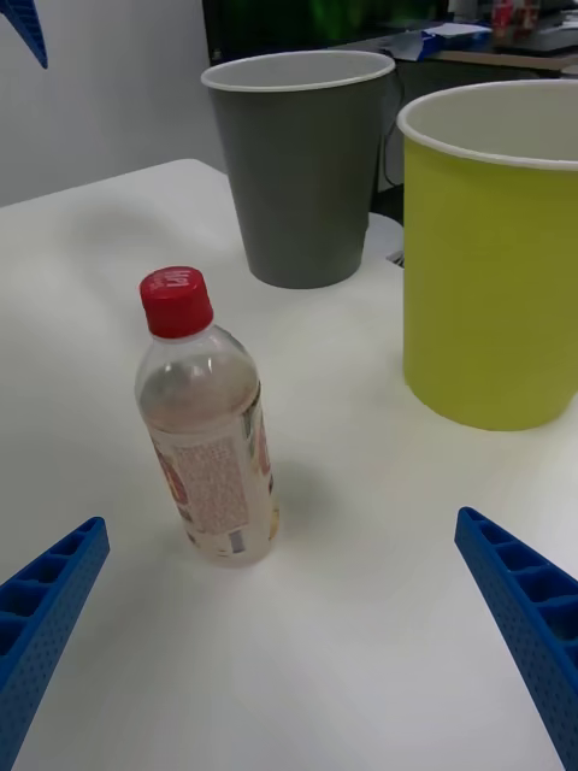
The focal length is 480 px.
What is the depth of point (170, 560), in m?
0.341
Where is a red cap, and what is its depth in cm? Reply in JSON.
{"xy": [171, 304], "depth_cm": 20.9}
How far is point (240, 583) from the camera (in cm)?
32.7
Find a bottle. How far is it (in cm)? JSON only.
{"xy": [199, 400], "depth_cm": 23.3}
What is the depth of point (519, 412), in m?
0.387
